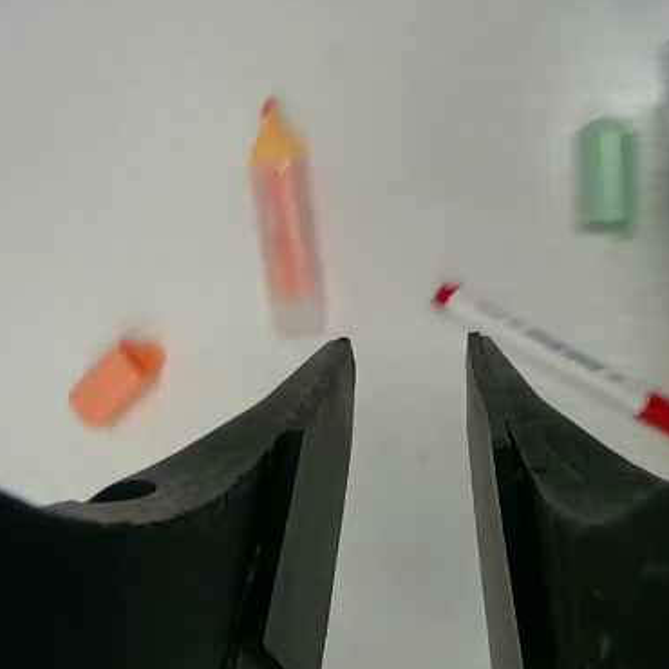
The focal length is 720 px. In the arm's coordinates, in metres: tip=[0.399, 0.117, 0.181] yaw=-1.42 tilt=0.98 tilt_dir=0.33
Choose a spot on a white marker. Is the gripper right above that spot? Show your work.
White marker: at (512, 333)
Where the gripper would land: (518, 335)
Offset right in the image ≈ -0.003 m
Offset up in the image ≈ 0.000 m
Image right, in the arm's axes = (cos(yaw), sin(yaw)) = (cos(-1.42), sin(-1.42)) = (0.150, -0.989)
Image up, in the arm's axes = (-sin(yaw), cos(yaw)) = (0.989, 0.150)
Move = offset right × image right + offset up × image up = -0.003 × (0.150, -0.989) + 0.000 × (0.989, 0.150) = (0.000, 0.003) m
Goal = tip + move = (0.399, 0.117) + (0.000, 0.003) = (0.399, 0.120) m
Length of the move = √(0.000² + 0.003²) = 0.003 m
Lined up (within 0.02 m)? 0.003 < 0.02, so yes
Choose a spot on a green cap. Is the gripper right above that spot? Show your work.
Green cap: at (608, 140)
Where the gripper would land: (518, 335)
Offset right in the image ≈ 0.038 m
Offset up in the image ≈ 0.073 m
Image right, in the arm's axes = (cos(yaw), sin(yaw)) = (cos(-1.42), sin(-1.42)) = (0.150, -0.989)
Image up, in the arm's axes = (-sin(yaw), cos(yaw)) = (0.989, 0.150)
Move = offset right × image right + offset up × image up = 0.038 × (0.150, -0.989) + 0.073 × (0.989, 0.150) = (0.078, -0.027) m
Goal = tip + move = (0.399, 0.117) + (0.078, -0.027) = (0.477, 0.090) m
Length of the move = √(0.078² + (-0.027)²) = 0.083 m
Lined up (within 0.02 m)? 0.083 ≥ 0.02, so no
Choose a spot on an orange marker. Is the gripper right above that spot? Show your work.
Orange marker: at (279, 172)
Where the gripper would land: (518, 335)
Offset right in the image ≈ -0.100 m
Offset up in the image ≈ 0.071 m
Image right, in the arm's axes = (cos(yaw), sin(yaw)) = (cos(-1.42), sin(-1.42)) = (0.150, -0.989)
Image up, in the arm's axes = (-sin(yaw), cos(yaw)) = (0.989, 0.150)
Move = offset right × image right + offset up × image up = -0.100 × (0.150, -0.989) + 0.071 × (0.989, 0.150) = (0.055, 0.110) m
Goal = tip + move = (0.399, 0.117) + (0.055, 0.110) = (0.454, 0.227) m
Length of the move = √(0.055² + 0.110²) = 0.123 m
Lined up (within 0.02 m)? 0.123 ≥ 0.02, so no
